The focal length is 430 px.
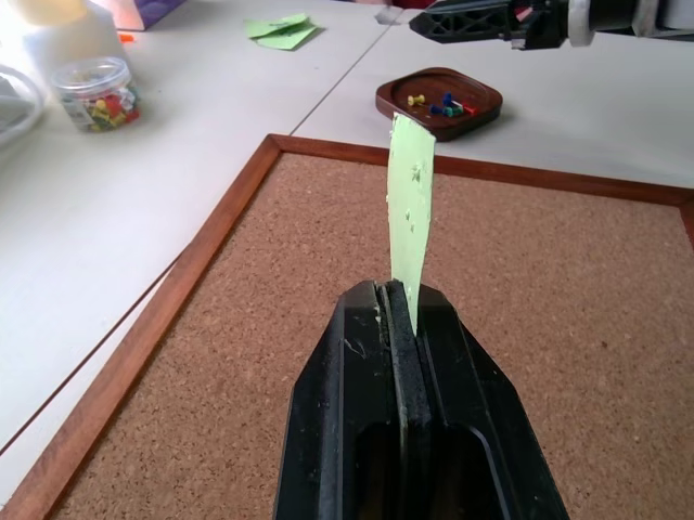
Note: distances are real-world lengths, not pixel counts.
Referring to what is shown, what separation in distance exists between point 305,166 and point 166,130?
0.15m

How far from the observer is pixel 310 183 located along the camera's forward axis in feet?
0.95

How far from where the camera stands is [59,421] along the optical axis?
19.2 cm

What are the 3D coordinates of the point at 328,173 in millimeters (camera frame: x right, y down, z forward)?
(-13, -61, 298)

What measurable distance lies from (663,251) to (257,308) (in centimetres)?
22.7

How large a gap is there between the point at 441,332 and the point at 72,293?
249 mm

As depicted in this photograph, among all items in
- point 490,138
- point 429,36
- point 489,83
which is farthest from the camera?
point 489,83

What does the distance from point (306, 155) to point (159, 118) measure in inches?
6.52

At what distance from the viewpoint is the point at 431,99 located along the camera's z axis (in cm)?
37.2

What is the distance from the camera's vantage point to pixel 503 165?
291 mm

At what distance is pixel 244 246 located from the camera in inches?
9.91

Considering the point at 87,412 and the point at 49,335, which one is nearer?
the point at 87,412

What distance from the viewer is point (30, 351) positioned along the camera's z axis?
220 millimetres

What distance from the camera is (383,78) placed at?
0.42m

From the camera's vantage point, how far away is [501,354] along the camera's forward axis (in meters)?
0.20

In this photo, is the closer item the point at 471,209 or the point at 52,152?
the point at 471,209

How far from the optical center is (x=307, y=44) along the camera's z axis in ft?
1.62

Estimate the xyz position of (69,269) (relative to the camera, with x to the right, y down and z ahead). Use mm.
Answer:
(-170, 4, 260)

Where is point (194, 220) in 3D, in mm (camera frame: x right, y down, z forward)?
(-102, -28, 287)

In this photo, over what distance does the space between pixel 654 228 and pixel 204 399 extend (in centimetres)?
26.7

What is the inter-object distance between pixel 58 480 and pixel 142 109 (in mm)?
335

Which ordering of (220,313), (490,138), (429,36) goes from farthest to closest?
(490,138), (429,36), (220,313)

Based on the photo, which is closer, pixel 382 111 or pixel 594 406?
pixel 594 406
